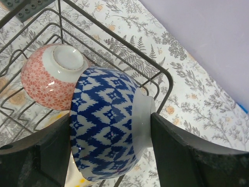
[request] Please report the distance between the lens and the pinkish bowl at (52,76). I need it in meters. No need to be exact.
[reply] 0.22 m from the camera.
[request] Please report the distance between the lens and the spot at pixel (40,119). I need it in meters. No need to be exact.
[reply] 0.30 m from the camera.
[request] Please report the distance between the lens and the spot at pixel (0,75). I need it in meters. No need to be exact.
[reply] 0.30 m from the camera.
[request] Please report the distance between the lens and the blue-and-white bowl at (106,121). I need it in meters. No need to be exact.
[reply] 0.11 m from the camera.
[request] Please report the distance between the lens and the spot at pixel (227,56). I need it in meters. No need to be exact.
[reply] 0.36 m from the camera.
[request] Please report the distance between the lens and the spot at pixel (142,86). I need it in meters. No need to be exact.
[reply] 0.36 m from the camera.
